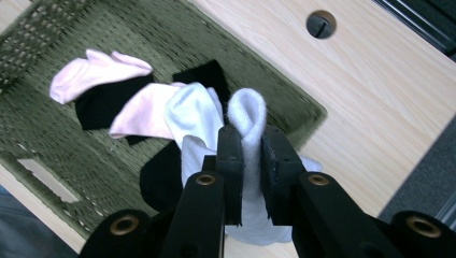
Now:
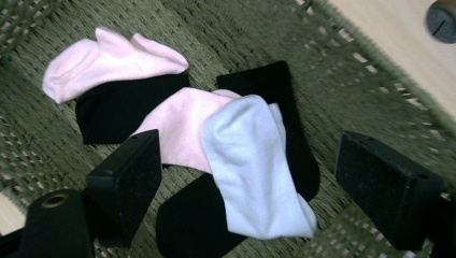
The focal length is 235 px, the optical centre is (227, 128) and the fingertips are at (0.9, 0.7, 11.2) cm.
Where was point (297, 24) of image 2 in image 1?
[208, 35]
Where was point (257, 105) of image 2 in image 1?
[198, 89]
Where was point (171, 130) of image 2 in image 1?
[143, 112]
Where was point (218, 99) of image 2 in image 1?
[173, 88]
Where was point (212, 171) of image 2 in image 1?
[174, 136]
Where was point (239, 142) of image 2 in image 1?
[188, 113]
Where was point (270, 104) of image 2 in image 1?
[207, 88]
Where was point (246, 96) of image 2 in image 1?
[190, 83]
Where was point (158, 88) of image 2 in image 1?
[132, 86]
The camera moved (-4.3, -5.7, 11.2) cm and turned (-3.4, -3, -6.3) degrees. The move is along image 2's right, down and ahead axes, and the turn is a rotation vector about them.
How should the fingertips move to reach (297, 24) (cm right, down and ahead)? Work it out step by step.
Match in image 1: (208, 35)
Lens distortion: small
Without the rotation = (208, 35) rotated by (3.4, 3, 6.3) degrees = (231, 18)
Parallax in x = 231 - 297 = -66 px
Pixels from centre = 231 - 227 = 4 px
Depth = (focal length × move right - pixels from centre × move ahead) / parallax = (235 × (-4.3) - 4 × 11.2) / (-66) = (-1010.5 - 44.8) / (-66) = -1055.3 / (-66) = 16.0 cm
Right of the camera ≈ 4.8 cm
Down from the camera ≈ -7.2 cm
Offset = (right, down, depth) - fingertips = (4.8, -7.2, 16.0) - (0.9, 0.7, 11.2) = (3.9, -7.9, 4.8) cm
Is that point where the fingertips would close? no
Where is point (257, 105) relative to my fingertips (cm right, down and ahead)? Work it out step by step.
Match in image 1: (198, 89)
Lens distortion: small
Without the rotation = (198, 89) rotated by (3.4, 3, 6.3) degrees = (215, 72)
Parallax in x = 215 - 257 = -42 px
Pixels from centre = 215 - 227 = -12 px
Depth = (focal length × move right - pixels from centre × move ahead) / parallax = (235 × (-4.3) - (-12) × 11.2) / (-42) = (-1010.5 - (-134.4)) / (-42) = -876.1 / (-42) = 20.9 cm
Right of the camera = (x - centre x) × depth / focal length = (257 - 227) × 20.9 / 235 = 2.7 cm
Down from the camera = (y - centre y) × depth / focal length = (105 - 128) × 20.9 / 235 = -2.0 cm
Offset = (right, down, depth) - fingertips = (2.7, -2.0, 20.9) - (0.9, 0.7, 11.2) = (1.8, -2.7, 9.7) cm
Is that point where the fingertips would close? no
